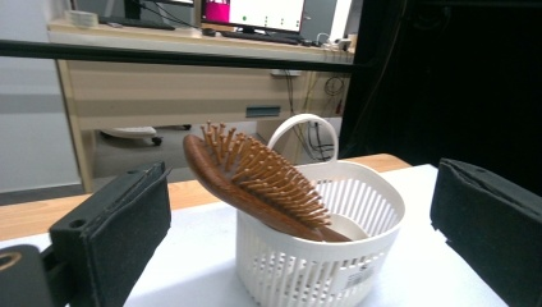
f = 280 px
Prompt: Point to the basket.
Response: column 320, row 262

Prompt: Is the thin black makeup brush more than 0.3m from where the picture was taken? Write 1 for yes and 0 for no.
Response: not visible

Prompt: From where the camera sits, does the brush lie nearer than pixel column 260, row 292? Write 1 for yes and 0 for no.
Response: 1

